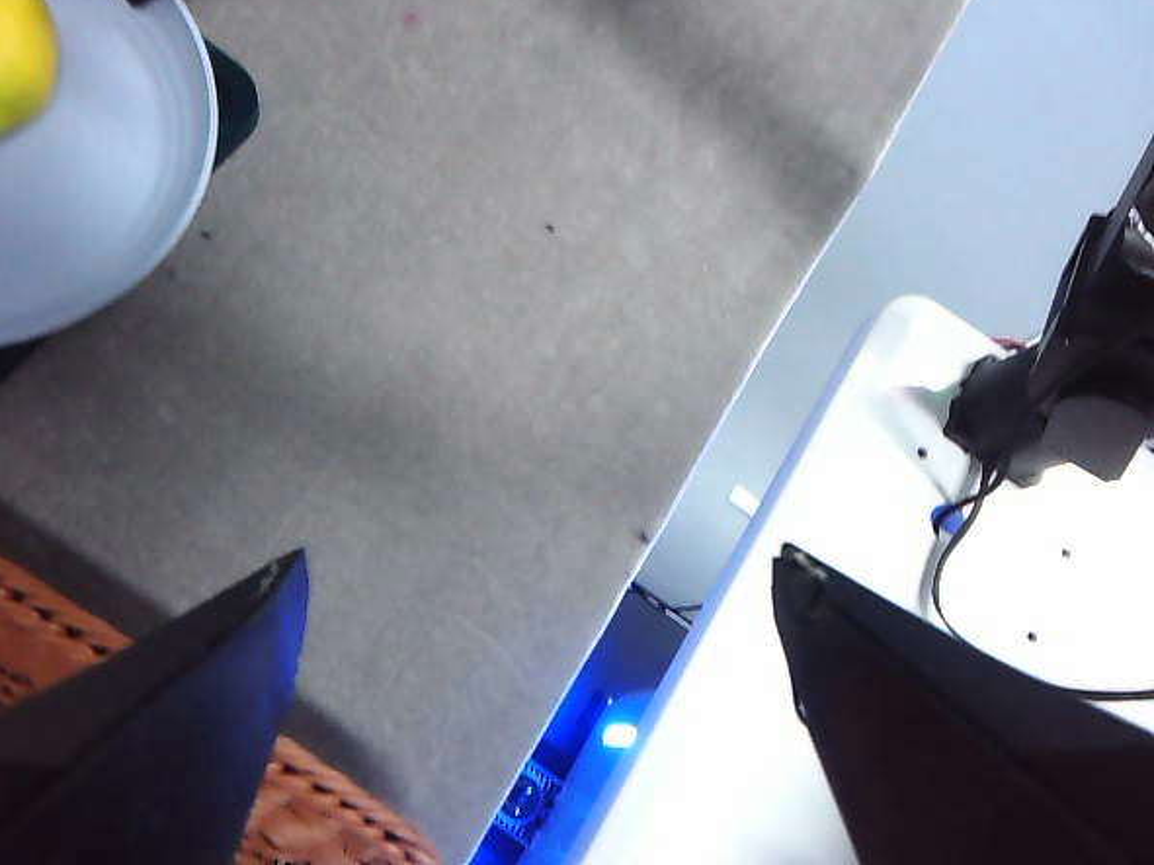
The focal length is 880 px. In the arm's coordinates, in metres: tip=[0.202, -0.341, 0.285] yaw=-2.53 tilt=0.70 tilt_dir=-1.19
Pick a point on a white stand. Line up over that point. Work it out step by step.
White stand: at (914, 571)
Spot straight below the gripper: (425, 654)
Offset right in the picture ~ 0.245 m
Offset up in the picture ~ 0.043 m
Picture right, in the arm's axes = (cos(yaw), sin(yaw)) = (cos(-2.53), sin(-2.53)) = (-0.819, -0.574)
Picture up, in the arm's axes = (-sin(yaw), cos(yaw)) = (0.574, -0.819)
Move = offset right * picture right + offset up * picture up = 0.245 * (-0.819, -0.574) + 0.043 * (0.574, -0.819) = (-0.176, -0.176) m
Target = tip + move = (0.202, -0.341) + (-0.176, -0.176) = (0.026, -0.517) m
Length of the move = sqrt((-0.176)**2 + (-0.176)**2) = 0.249 m
Lined up before moving (within 0.02 m)? 0.249 >= 0.02, so no
